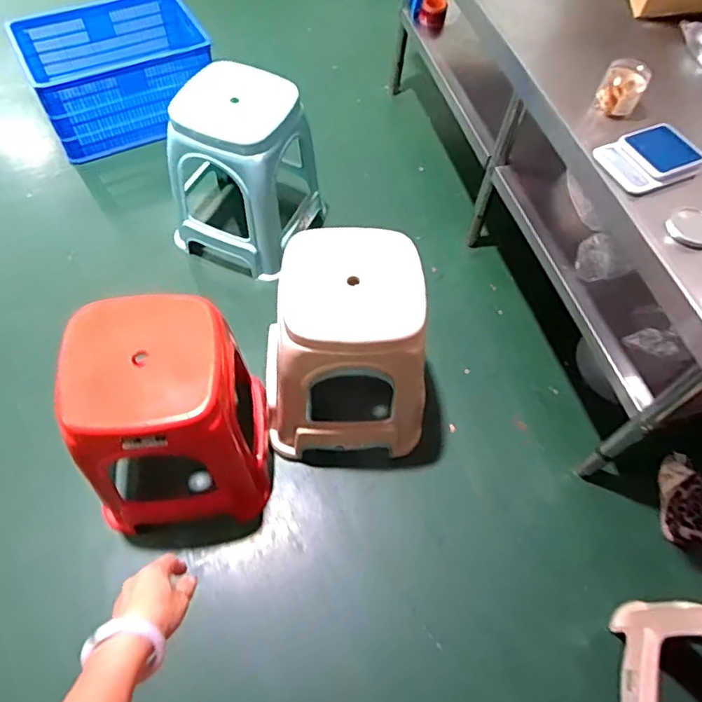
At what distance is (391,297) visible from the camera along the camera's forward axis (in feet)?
3.62

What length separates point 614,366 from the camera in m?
1.21

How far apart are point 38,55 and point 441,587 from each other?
2.08 m

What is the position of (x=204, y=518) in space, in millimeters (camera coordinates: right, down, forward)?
(-347, 397, 1293)

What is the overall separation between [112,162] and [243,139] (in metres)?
0.79

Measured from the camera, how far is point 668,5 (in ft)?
4.36

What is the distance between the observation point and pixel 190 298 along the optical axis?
3.542 feet

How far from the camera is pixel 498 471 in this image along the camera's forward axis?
4.639 ft

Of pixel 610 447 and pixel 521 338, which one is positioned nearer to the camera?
pixel 610 447

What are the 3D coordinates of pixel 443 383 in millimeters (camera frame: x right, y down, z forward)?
(258, 91, 1521)

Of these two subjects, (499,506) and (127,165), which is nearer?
(499,506)

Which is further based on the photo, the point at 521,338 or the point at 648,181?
the point at 521,338

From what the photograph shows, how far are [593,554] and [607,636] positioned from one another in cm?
17.7

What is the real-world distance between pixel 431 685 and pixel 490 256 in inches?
47.73

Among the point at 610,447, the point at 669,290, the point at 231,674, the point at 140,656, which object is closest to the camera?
the point at 140,656

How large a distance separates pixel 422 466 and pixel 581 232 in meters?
0.74

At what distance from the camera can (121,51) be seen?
1.93 m

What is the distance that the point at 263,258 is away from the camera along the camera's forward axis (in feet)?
5.22

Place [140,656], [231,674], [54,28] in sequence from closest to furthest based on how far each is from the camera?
[140,656]
[231,674]
[54,28]

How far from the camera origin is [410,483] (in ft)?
4.55

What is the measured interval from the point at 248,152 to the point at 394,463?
87.2 centimetres

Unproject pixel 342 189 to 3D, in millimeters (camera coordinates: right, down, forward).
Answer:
(-28, -560, 1896)

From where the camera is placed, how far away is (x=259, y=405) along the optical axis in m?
1.37
